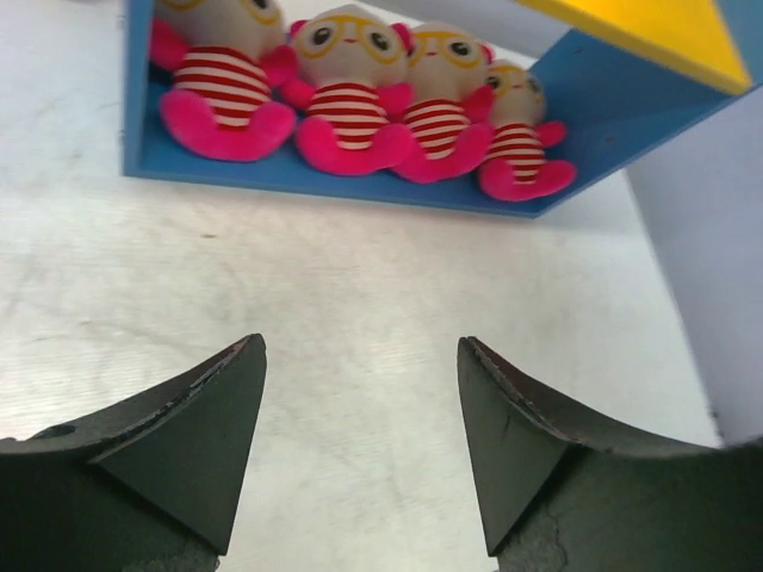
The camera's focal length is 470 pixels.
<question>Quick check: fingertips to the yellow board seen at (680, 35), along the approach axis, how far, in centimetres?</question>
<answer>approximately 32.3 centimetres</answer>
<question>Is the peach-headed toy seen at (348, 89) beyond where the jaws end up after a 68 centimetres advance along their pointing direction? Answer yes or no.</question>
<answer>no</answer>
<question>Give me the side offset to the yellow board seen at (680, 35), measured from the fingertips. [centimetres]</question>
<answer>right 24.5 centimetres</answer>
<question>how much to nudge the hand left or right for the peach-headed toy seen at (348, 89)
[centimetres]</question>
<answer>left 2.9 centimetres</answer>
